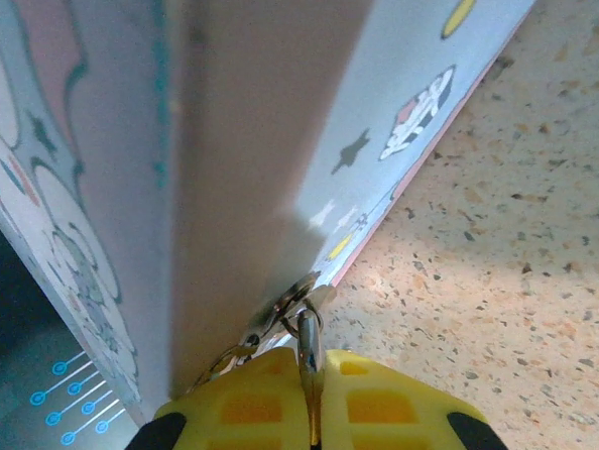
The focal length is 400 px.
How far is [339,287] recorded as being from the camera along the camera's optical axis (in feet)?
0.496

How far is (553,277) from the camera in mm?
91

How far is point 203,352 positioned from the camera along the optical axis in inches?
2.83

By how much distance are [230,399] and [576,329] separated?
83mm

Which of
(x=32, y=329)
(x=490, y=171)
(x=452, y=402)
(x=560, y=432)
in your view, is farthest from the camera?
(x=32, y=329)

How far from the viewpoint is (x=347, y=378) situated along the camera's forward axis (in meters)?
0.074

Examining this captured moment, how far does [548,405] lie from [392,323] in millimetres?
51

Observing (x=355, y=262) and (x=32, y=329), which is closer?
(x=355, y=262)

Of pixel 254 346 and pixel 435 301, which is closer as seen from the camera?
pixel 254 346

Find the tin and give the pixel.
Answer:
(237,129)

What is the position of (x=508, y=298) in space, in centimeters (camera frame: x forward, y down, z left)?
(10.2, 1.9, -5.5)

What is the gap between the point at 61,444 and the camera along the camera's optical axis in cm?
56.1

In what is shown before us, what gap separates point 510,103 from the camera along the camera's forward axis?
0.079 m

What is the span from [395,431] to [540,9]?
0.075 metres

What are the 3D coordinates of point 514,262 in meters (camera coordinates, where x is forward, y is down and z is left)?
(0.096, 0.009, -0.053)

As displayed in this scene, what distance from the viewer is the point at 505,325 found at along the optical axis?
10.7 cm

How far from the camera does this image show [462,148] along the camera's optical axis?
9.1 centimetres
